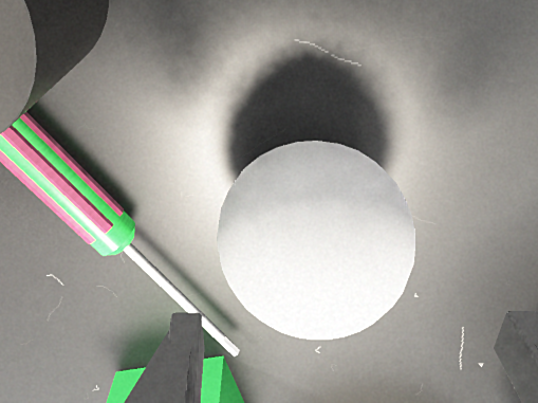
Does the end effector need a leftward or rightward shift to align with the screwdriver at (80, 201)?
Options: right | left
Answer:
left
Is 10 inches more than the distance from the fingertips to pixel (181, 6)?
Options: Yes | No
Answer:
Yes
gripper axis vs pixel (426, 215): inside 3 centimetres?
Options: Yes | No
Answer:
No
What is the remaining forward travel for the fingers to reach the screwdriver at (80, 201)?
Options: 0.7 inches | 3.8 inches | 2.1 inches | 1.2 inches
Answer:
2.1 inches
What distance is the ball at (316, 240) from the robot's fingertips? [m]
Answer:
0.021 metres
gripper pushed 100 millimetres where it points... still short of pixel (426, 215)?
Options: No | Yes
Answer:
No
